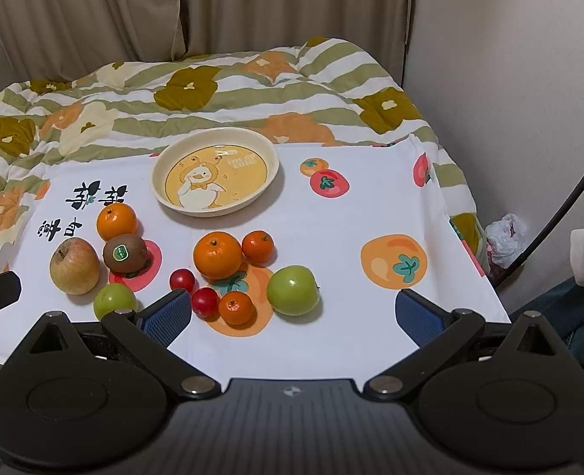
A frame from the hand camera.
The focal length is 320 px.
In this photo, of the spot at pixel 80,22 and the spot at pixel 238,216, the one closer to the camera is the spot at pixel 238,216.
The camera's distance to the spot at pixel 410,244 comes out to 41cm.
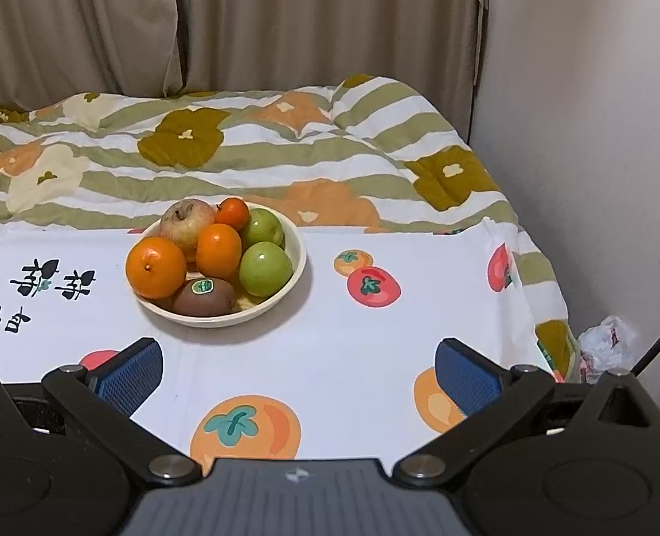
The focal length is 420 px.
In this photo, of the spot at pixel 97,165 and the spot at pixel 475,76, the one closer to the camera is the spot at pixel 97,165.
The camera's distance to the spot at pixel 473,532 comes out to 5cm.
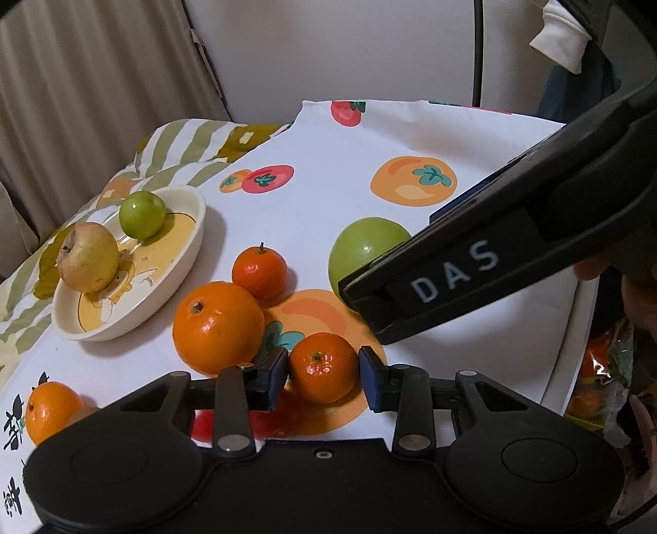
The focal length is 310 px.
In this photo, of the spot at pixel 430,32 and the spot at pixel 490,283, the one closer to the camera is the spot at pixel 490,283.
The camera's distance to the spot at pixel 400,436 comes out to 6cm.
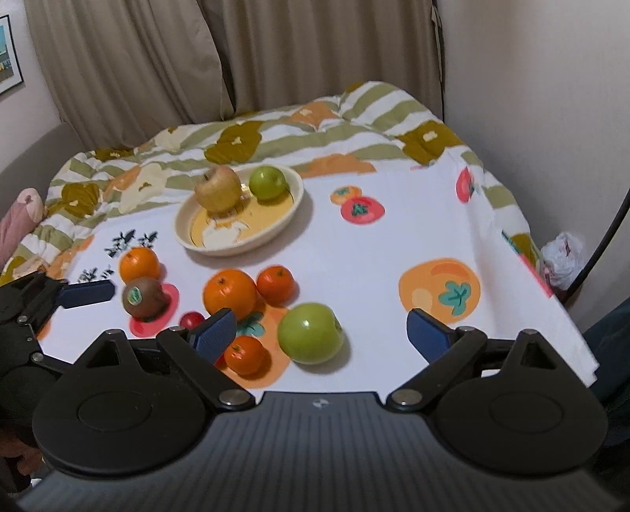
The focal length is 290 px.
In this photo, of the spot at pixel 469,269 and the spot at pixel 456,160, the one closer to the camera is the spot at pixel 469,269.
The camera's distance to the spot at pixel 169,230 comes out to 45cm.
